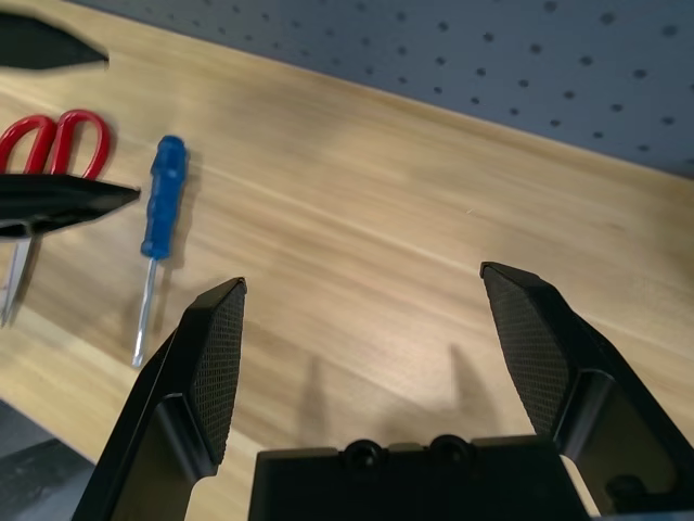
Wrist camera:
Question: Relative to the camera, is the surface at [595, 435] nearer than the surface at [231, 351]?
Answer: Yes

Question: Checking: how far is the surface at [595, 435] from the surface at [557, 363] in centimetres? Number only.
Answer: 1.4

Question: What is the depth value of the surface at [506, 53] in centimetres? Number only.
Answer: 21.0

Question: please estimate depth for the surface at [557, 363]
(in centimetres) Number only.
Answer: 8.3

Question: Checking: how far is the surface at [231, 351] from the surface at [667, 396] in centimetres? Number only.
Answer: 21.4

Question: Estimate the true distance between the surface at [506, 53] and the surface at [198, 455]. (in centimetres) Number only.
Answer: 21.9

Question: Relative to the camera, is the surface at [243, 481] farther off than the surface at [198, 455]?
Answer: Yes

